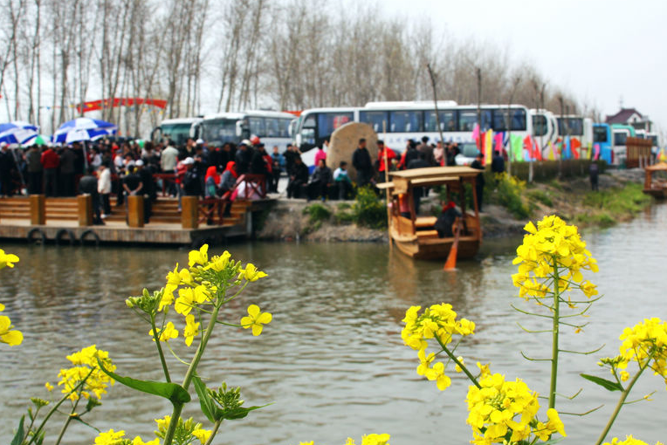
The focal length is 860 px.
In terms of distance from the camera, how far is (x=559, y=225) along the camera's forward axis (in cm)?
285

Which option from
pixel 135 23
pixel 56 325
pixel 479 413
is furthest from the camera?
pixel 135 23

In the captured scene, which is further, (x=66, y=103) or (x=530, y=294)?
(x=66, y=103)

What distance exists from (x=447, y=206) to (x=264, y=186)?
244 inches

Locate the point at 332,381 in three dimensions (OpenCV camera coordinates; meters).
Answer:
(-0.01, 1.54, 8.30)

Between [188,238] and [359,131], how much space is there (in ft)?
24.0

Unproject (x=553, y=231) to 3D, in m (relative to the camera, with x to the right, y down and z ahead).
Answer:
(0.72, 0.03, 2.82)

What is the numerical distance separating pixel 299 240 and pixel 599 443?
753 inches

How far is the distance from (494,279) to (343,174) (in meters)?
9.15

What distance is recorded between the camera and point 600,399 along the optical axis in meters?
7.90

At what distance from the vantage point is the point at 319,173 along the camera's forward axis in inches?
923

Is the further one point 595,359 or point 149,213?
point 149,213

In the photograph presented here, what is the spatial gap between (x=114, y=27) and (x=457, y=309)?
3686 centimetres

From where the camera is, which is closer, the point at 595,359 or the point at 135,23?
the point at 595,359

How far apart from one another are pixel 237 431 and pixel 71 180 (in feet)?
57.0

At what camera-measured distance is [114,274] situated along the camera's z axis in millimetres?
15683

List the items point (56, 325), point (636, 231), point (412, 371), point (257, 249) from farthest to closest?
1. point (636, 231)
2. point (257, 249)
3. point (56, 325)
4. point (412, 371)

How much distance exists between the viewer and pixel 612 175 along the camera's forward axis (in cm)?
4625

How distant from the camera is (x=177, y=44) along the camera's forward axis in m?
47.2

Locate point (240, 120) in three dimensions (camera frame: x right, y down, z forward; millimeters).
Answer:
(-4197, -4588, 38670)

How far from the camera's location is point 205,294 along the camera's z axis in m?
2.38

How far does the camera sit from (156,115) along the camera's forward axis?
5639 centimetres

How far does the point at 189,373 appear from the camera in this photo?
2.33 metres
